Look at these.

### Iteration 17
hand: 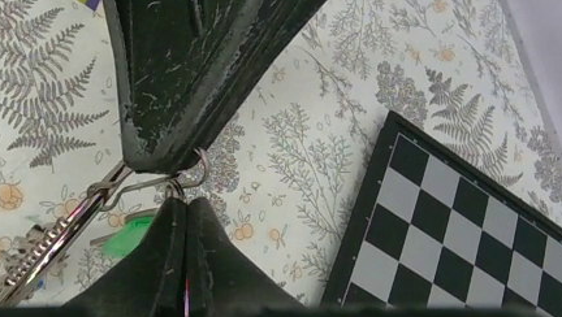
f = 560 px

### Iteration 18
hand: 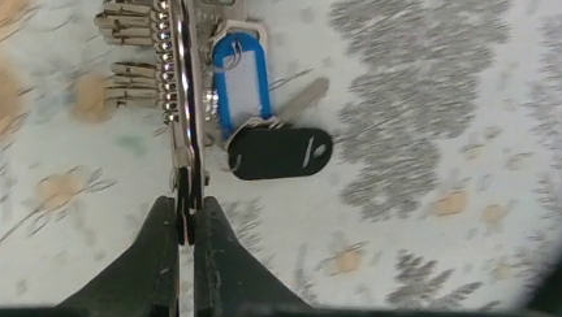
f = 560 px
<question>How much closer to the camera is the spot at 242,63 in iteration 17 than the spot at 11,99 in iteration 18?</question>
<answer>2.1 inches</answer>
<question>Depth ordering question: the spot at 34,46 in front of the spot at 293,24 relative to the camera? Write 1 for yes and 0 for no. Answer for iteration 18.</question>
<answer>1</answer>
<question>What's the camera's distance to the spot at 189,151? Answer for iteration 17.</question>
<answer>5.4 inches</answer>
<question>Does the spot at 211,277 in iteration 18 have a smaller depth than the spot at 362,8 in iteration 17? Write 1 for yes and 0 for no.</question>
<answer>1</answer>
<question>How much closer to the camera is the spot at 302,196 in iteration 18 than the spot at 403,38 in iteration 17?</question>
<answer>13.0 inches</answer>
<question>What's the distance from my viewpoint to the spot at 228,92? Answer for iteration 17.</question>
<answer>5.3 inches</answer>
